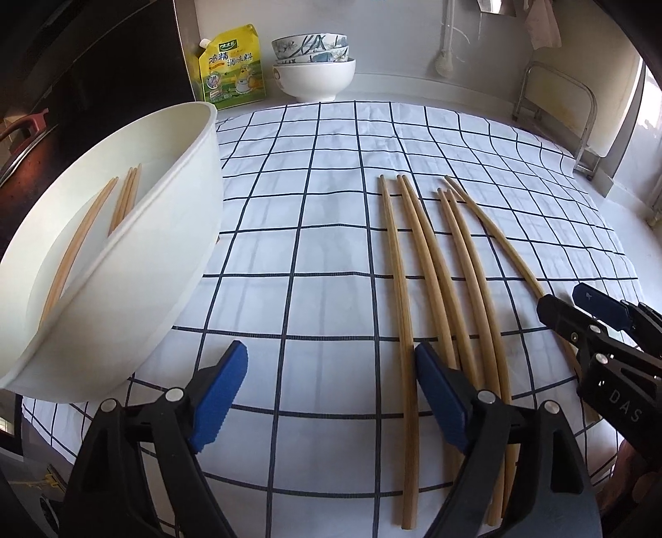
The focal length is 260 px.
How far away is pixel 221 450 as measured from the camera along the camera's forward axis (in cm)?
9.2

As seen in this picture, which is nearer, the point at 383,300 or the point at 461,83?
the point at 383,300

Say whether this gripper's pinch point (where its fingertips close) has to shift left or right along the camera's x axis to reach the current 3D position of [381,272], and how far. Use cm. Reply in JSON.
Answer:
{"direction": "right", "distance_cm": 3.0}

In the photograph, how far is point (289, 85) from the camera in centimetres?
30.3

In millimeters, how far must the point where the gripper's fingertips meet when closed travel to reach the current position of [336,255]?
55

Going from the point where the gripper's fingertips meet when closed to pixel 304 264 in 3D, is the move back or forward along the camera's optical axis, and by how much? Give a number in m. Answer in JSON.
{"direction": "forward", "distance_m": 0.023}

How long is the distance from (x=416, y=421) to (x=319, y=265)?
10.3 cm

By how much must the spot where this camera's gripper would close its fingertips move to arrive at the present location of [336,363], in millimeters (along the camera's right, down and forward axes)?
(3, 7, -12)

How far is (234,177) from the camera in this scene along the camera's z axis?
21.7 cm

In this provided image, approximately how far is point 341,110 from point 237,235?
9.17 inches

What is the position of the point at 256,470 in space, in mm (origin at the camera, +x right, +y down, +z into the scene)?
(-34, 88, 87)

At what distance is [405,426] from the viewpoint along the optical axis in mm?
99

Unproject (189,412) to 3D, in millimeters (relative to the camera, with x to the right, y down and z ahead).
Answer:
(-47, 45, 66)

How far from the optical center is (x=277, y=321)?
0.13 metres

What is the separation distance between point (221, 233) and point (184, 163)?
8.9cm

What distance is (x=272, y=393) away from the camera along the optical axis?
0.363 feet

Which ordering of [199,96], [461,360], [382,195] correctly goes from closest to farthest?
1. [461,360]
2. [382,195]
3. [199,96]

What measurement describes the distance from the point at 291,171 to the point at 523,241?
0.696 ft

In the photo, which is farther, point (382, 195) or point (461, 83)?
point (461, 83)

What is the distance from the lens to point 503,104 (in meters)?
0.36

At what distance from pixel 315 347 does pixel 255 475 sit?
7.2 centimetres

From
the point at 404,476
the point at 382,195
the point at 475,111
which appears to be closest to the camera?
the point at 404,476

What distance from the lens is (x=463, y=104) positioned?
1.263 ft

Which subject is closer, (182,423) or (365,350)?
(182,423)

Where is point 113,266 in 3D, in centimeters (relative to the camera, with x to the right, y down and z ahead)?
(-7.9, -0.4, 6.7)

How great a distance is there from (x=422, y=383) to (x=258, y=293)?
101mm

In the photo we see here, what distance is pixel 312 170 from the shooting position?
0.704ft
